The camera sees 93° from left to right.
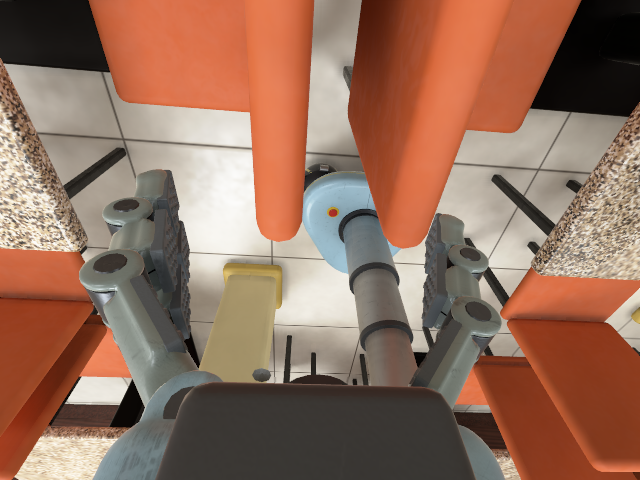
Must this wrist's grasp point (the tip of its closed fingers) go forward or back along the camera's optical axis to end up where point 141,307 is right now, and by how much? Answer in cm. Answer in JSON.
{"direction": "back", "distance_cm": 7.4}

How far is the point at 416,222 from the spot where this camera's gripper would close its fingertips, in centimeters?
18.9

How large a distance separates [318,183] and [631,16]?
110.5cm

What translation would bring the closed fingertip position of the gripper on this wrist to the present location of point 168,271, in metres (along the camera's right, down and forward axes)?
(-0.041, 0.019, -0.052)

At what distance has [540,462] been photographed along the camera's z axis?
1096 mm

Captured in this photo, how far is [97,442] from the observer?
1.301m

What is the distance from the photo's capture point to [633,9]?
3.219ft

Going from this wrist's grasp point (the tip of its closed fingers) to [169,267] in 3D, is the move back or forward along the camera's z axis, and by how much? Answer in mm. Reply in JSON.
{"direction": "back", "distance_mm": 51}

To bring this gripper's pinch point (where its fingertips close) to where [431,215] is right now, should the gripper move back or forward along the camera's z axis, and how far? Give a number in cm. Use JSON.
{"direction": "forward", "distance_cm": 16.1}

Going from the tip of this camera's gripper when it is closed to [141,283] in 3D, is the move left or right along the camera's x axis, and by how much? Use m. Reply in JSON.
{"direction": "left", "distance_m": 0.040}

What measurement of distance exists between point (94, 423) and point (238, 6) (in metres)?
3.276

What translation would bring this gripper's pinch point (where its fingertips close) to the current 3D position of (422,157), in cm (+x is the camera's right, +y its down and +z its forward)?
(9.5, -6.3, 12.0)

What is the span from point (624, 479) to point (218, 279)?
1908 millimetres

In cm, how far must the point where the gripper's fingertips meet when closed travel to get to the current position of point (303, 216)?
104.4

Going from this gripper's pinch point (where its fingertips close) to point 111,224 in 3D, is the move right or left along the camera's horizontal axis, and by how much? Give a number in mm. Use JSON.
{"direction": "left", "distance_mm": 63}

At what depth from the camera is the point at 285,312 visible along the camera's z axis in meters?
1.935

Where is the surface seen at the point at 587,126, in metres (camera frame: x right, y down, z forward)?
(1.100, -0.467, 1.240)

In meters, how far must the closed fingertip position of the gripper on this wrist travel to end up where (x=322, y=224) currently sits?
1.059

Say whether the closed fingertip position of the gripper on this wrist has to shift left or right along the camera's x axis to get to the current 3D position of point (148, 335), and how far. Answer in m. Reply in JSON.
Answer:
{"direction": "left", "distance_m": 0.032}

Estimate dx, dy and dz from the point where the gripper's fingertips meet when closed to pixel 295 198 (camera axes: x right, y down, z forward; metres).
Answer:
(-0.019, -0.031, 0.148)
